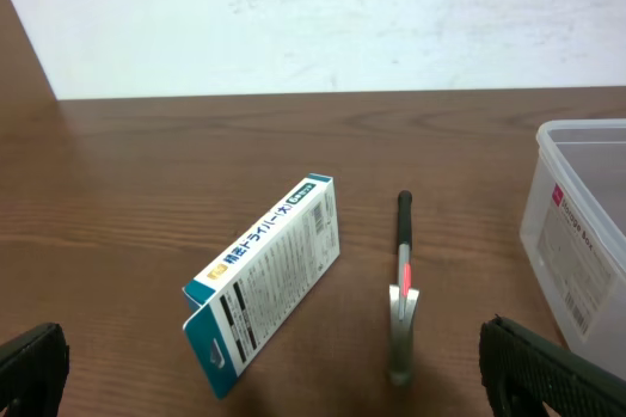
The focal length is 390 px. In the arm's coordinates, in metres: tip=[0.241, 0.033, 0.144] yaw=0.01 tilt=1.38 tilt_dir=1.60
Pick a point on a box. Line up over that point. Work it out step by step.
Box: pixel (245, 292)
Spot straight below the gripper: below the picture
Error right in the picture ≈ -0.033 m
Error up in the picture ≈ 0.096 m
Picture right, in the arm's axes = (cos(yaw), sin(yaw)) = (cos(0.01), sin(0.01)) = (1.000, 0.010)
Picture up, in the arm's axes = (-sin(yaw), cos(yaw)) = (-0.010, 1.000)
Move = error right · picture right + error up · picture up = -0.033 · (1.000, 0.010) + 0.096 · (-0.010, 1.000) = (-0.034, 0.096) m
Target = tip + move = (0.241, 0.033) + (-0.034, 0.096) = (0.207, 0.129) m
Distance to move = √((-0.034)² + 0.096²) = 0.102 m
Lined up to begin with (within 0.02 m)? 0.102 ≥ 0.02, so no
